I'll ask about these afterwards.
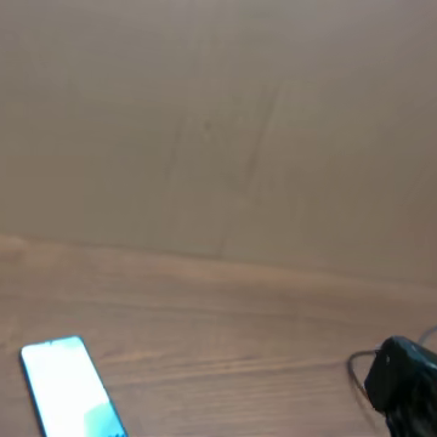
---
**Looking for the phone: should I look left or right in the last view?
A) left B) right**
A

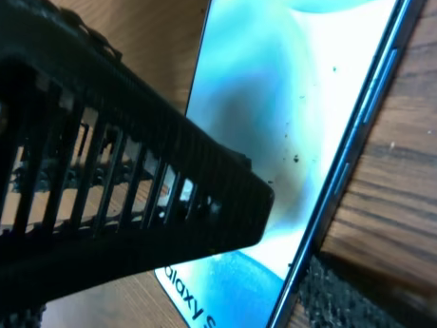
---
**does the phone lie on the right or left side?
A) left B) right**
B

